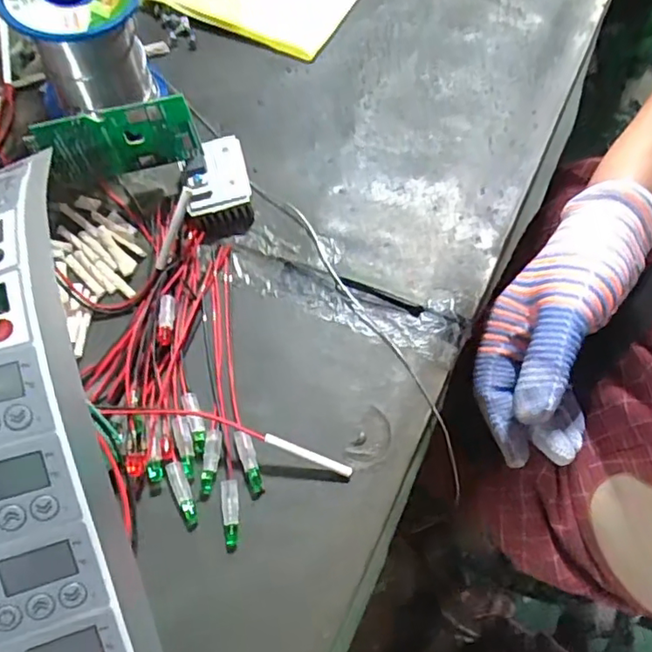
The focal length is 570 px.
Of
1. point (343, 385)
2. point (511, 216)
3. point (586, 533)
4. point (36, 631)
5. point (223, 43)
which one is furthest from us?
point (223, 43)

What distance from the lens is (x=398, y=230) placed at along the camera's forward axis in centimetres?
30.8

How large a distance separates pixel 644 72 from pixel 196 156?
145.8 centimetres

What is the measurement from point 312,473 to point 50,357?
112 mm

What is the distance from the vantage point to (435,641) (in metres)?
0.85

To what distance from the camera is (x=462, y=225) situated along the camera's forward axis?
1.009 ft

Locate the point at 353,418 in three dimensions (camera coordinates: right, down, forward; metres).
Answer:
(0.014, 0.044, 0.262)

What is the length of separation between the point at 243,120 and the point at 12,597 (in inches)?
10.47

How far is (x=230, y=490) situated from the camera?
0.796ft

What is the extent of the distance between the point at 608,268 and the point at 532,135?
0.324ft

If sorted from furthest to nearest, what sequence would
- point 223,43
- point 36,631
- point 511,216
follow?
1. point 223,43
2. point 511,216
3. point 36,631

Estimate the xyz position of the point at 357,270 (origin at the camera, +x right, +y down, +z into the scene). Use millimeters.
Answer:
(17, -27, 296)

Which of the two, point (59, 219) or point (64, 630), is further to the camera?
point (59, 219)

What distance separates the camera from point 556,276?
11.23 inches

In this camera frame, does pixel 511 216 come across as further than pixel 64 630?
Yes

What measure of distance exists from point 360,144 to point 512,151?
0.09 metres

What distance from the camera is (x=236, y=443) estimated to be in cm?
25.6

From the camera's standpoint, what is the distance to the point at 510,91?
35.2 centimetres

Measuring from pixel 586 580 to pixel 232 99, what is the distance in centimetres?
37.6

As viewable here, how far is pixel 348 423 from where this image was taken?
0.26 meters

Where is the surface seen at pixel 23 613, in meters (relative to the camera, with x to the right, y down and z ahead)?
(-0.102, 0.098, 0.193)

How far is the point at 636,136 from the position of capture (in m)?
0.31

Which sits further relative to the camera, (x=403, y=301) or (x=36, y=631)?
(x=403, y=301)
